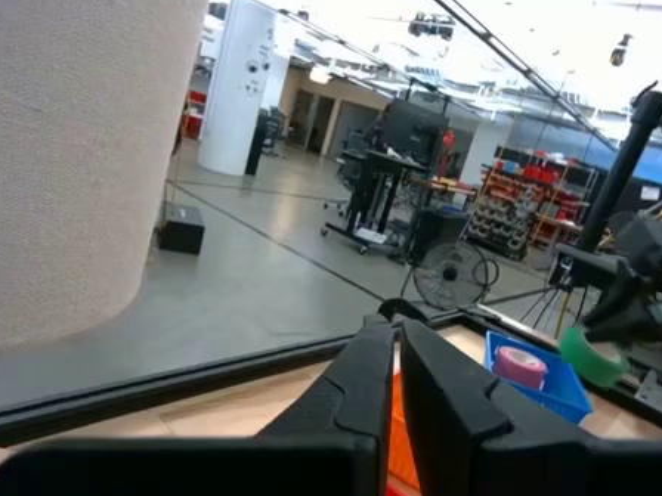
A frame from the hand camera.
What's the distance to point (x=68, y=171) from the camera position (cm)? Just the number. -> 14.4
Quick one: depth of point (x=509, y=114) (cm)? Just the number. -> 428.7
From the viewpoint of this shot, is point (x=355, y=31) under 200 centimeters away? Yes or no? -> No.
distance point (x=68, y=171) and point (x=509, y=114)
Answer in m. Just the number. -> 4.634
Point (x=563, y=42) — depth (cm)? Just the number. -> 399.8
